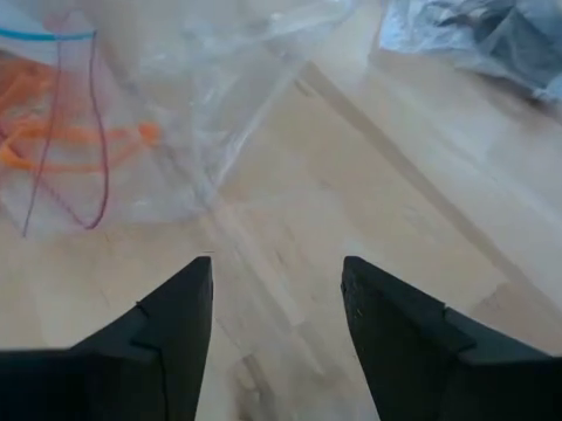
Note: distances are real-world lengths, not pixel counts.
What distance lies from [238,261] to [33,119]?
0.13m

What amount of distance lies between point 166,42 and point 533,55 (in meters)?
0.22

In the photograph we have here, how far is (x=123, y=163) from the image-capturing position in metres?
0.18

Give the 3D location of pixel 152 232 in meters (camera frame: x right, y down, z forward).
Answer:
(-0.056, 0.009, 0.161)

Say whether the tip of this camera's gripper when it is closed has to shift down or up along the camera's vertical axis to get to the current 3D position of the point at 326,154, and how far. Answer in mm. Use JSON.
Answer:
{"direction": "up", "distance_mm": 47}

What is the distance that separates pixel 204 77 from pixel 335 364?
17.4 centimetres

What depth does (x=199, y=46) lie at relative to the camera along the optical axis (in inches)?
9.59

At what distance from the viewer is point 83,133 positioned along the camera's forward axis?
18.7cm

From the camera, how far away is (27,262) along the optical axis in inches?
5.69

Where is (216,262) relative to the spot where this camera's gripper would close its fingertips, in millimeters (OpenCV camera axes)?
(-29, 4, 47)

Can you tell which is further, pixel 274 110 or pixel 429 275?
pixel 274 110

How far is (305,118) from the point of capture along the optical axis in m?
0.22

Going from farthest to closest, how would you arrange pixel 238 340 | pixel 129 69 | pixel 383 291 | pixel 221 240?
pixel 129 69 → pixel 221 240 → pixel 238 340 → pixel 383 291

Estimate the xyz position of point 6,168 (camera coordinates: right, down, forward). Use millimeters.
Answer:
(-130, -20, 168)

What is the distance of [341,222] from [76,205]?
0.12m

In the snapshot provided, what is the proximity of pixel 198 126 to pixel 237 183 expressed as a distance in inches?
1.71

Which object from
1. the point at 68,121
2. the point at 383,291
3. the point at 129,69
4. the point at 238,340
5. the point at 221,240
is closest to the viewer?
the point at 383,291

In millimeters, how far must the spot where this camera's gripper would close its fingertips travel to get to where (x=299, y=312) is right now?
46

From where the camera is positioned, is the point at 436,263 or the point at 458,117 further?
the point at 458,117

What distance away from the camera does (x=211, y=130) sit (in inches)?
7.90

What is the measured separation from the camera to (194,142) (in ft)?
0.64

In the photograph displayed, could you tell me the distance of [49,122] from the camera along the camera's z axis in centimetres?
18.8

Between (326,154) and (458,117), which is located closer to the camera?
(326,154)

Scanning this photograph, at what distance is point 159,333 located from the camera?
0.200 ft

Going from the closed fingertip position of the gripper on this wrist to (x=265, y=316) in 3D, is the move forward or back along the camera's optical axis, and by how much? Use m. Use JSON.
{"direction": "forward", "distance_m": 0.037}

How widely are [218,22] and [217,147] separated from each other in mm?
122

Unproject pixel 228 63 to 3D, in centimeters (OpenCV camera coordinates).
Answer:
(-3.3, -9.3, 23.7)
